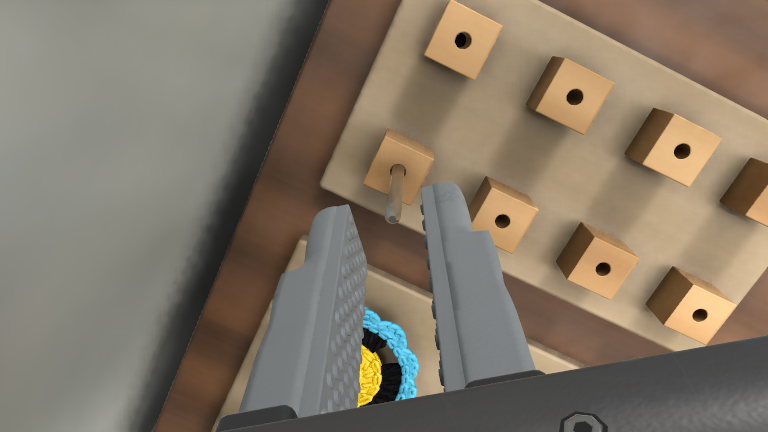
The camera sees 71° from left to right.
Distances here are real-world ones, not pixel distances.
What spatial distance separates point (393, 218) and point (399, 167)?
58 millimetres

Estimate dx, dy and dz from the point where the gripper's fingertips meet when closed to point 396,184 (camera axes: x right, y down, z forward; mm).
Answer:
(2, -14, 39)

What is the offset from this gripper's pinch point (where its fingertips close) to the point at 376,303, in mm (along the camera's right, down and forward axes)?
(-6, 39, 109)

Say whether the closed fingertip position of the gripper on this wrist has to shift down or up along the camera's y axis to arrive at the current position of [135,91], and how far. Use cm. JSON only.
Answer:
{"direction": "up", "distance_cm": 3.1}

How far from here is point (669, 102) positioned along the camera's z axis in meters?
0.225

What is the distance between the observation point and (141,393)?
0.294m

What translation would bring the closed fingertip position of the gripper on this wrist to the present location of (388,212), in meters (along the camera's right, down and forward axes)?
(-0.001, -0.004, 0.012)

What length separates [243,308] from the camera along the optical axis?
0.908 ft

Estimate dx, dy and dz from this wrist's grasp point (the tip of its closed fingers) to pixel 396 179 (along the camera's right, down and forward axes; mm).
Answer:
(2, -16, 46)

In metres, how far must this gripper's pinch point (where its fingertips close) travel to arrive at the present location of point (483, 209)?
0.081

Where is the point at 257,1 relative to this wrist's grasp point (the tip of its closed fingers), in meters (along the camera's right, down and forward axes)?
(-0.044, -0.074, 0.027)

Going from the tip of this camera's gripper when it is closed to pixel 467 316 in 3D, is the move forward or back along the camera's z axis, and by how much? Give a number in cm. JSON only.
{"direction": "back", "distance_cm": 5.8}

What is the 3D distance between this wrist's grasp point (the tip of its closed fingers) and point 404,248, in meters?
0.110

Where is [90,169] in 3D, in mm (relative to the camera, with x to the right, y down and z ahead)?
(-64, -10, 119)

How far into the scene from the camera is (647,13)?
22.3cm

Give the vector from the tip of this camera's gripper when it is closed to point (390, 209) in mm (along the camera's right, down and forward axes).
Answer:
(0, -5, 12)

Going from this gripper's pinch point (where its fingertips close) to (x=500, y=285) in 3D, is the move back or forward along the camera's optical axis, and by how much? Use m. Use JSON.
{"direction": "back", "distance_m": 0.052}

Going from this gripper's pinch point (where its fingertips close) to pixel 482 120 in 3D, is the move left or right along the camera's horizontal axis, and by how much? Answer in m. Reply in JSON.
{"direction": "right", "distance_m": 0.040}
